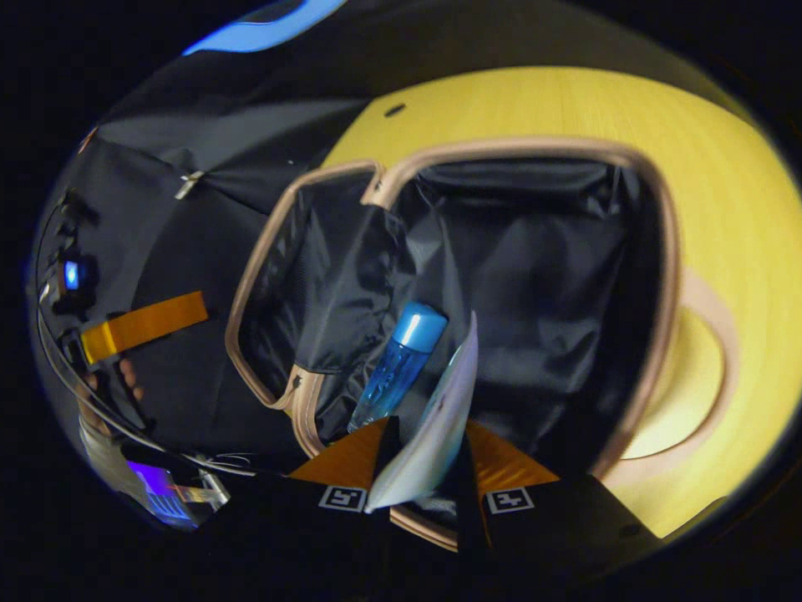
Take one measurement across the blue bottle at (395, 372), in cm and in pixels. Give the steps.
True span ≈ 3.6 cm
Endpoints: (376, 362), (414, 382)
Span in the image = √((414 − 376)² + (382 − 362)²) = 43 px
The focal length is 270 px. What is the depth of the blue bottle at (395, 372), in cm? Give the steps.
Distance from the camera = focal length × true span ÷ span in the image = 270 × 3.6 ÷ 43 = 22.6 cm
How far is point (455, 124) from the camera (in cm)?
28.7
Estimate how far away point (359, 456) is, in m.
0.090
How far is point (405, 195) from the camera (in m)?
0.236
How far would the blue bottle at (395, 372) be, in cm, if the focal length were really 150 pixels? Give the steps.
Distance from the camera = focal length × true span ÷ span in the image = 150 × 3.6 ÷ 43 = 12.6 cm
